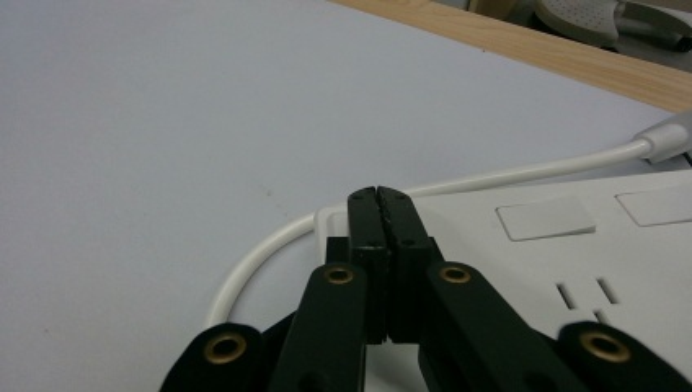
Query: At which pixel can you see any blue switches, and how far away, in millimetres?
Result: I don't see any blue switches in this image.
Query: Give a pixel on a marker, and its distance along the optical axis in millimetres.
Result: I don't see any marker in this image.
Query: Give a pixel on any rocker switches, and its distance along the optical axis in millimetres.
Result: (544, 221), 116 mm
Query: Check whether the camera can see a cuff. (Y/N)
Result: N.
